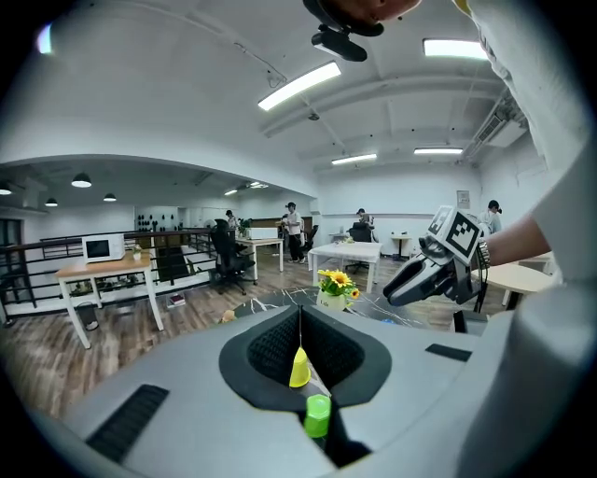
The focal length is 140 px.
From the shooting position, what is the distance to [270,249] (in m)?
5.709

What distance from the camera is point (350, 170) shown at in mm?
4899

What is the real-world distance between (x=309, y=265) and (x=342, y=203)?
4.045 meters

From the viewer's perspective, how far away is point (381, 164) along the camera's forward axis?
425.2cm

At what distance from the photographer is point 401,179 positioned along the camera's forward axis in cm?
397.8

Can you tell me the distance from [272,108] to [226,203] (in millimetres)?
4437

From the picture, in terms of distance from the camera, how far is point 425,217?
3.695m

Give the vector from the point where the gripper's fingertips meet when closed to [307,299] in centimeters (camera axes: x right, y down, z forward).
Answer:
(3.6, 24.9, 54.7)

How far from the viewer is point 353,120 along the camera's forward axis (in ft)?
8.945

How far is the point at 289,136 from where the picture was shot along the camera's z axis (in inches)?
137.33

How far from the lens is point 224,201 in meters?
5.668

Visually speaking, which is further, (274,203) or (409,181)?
(274,203)

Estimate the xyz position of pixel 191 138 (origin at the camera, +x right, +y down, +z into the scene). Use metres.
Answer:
(-1.889, -1.758, 1.827)

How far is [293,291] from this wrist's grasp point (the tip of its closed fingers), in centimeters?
67.5

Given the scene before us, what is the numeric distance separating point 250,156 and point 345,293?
349.4 cm

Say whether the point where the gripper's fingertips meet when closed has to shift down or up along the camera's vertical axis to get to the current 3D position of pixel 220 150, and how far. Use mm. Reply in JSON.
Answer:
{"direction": "up", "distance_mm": 1789}

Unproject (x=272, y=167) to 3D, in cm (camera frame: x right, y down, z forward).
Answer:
(-69.6, -191.8, 358.1)

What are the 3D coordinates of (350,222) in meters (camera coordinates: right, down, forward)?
(1.972, -0.573, 5.152)

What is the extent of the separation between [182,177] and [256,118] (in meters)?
4.103

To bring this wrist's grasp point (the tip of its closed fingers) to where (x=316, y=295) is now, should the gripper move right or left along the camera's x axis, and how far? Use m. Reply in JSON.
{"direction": "right", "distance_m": 0.087}

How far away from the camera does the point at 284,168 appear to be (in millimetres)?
3942

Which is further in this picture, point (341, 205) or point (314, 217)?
point (314, 217)

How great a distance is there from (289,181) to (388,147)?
3282mm

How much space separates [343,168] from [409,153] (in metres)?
2.342

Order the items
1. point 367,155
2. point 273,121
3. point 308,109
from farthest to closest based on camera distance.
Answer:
point 367,155 > point 273,121 > point 308,109

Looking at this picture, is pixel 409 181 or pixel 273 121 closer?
pixel 273 121

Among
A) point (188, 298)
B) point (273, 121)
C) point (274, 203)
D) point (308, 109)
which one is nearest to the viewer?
point (188, 298)
